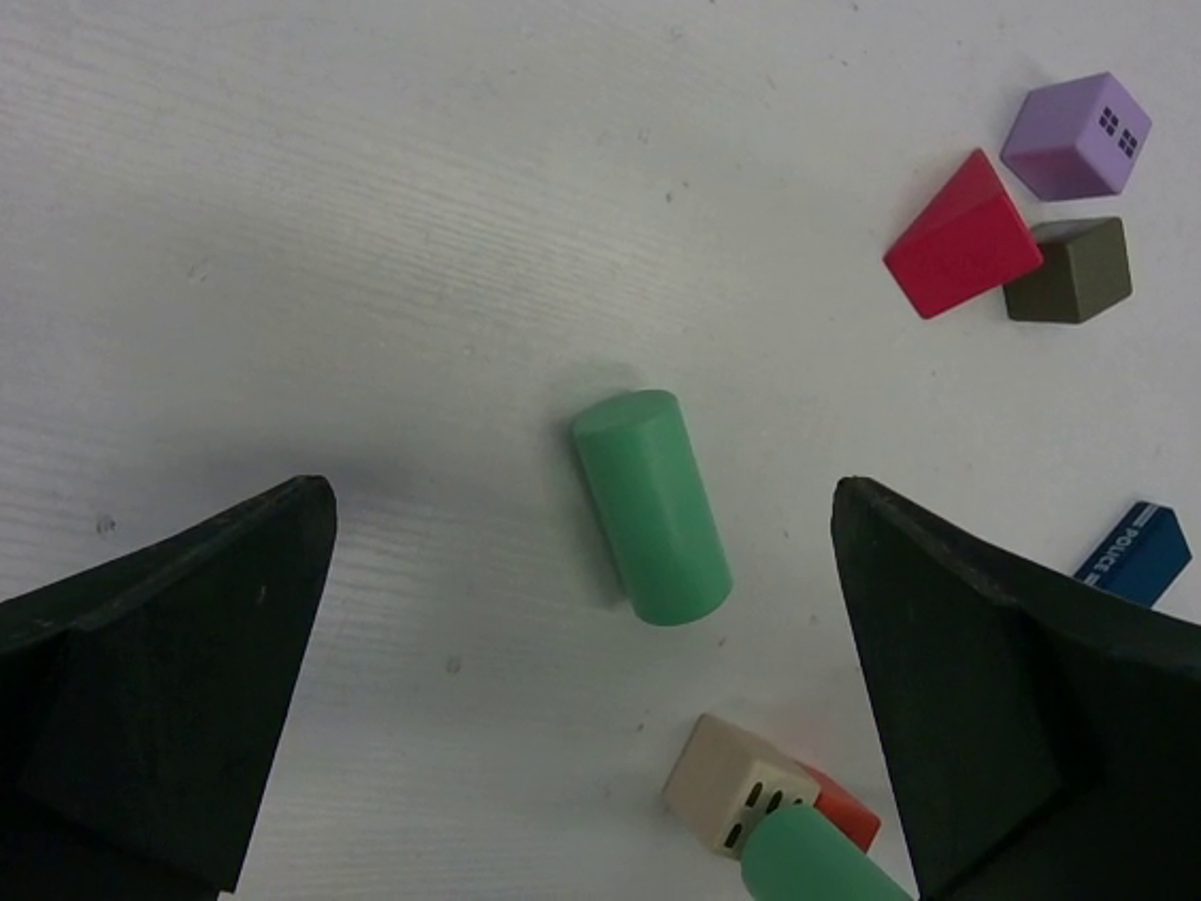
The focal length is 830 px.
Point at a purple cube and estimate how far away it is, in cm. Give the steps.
Pixel: (1076, 135)
Edges: (1018, 111), (1134, 164)
Span in pixels = sqrt((1134 - 1018)^2 + (164 - 111)^2) = 128 px
Physical span: about 4.2 cm
Depth = focal length * physical span / span in pixels = 830 * 4.2 / 128 = 27.2 cm
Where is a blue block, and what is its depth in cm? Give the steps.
Pixel: (1133, 550)
Edges: (1111, 533), (1169, 583)
Span in pixels = sqrt((1169 - 1111)^2 + (583 - 533)^2) = 77 px
Physical span: about 3.2 cm
Depth = focal length * physical span / span in pixels = 830 * 3.2 / 77 = 34.5 cm
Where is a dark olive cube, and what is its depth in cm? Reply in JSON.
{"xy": [1070, 271], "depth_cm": 27.2}
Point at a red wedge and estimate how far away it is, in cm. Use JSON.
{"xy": [963, 233], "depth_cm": 26.2}
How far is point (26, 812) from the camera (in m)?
0.07
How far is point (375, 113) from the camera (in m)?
0.20
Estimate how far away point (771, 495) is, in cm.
26.3
